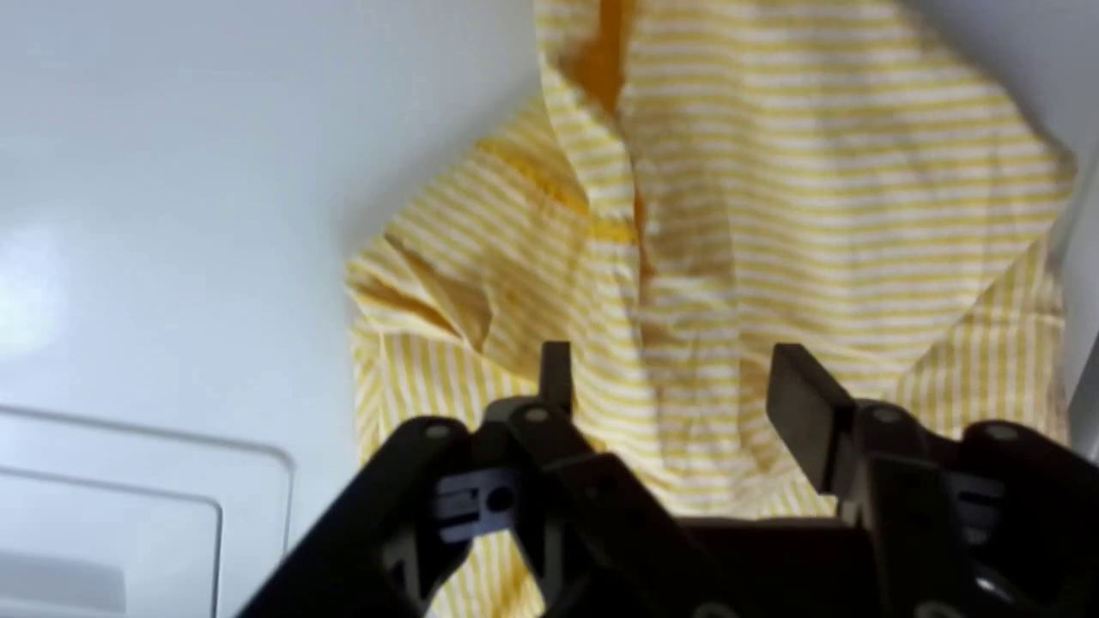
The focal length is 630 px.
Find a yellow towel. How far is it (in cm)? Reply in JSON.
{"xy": [765, 181], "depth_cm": 27.5}
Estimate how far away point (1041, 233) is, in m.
0.296
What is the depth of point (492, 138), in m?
0.303
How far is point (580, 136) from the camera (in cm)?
25.1
